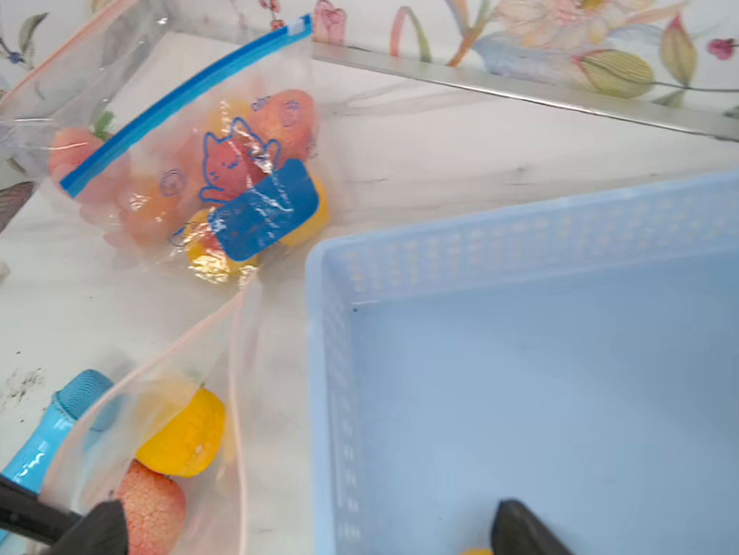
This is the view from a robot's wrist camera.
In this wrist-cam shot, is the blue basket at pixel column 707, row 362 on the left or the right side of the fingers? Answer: I'd say right.
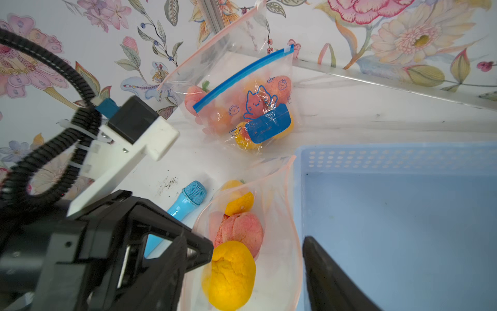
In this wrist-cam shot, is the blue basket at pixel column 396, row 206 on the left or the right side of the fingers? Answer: I'd say right.
